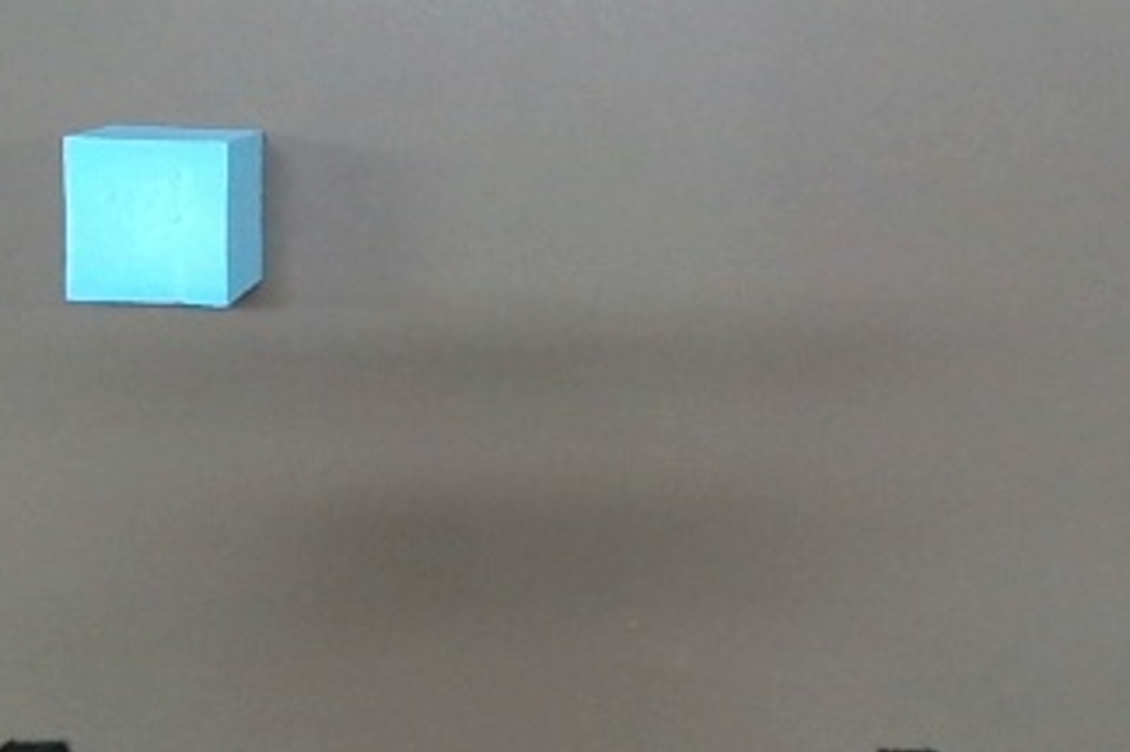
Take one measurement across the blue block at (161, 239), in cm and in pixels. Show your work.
Real size ~ 6.5 cm
Edges: (160, 301), (164, 126)
Apparent size = sqrt((164 - 160)**2 + (301 - 126)**2) = 175 px
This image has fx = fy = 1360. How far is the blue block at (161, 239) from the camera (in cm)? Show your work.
Depth = focal length * real size / apparent size = 1360 * 6.5 / 175 = 50.5 cm
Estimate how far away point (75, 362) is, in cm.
56.1
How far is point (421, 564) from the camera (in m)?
0.578
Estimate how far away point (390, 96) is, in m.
0.541
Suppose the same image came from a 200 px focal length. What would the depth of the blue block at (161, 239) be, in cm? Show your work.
Depth = focal length * real size / apparent size = 200 * 6.5 / 175 = 7.4 cm
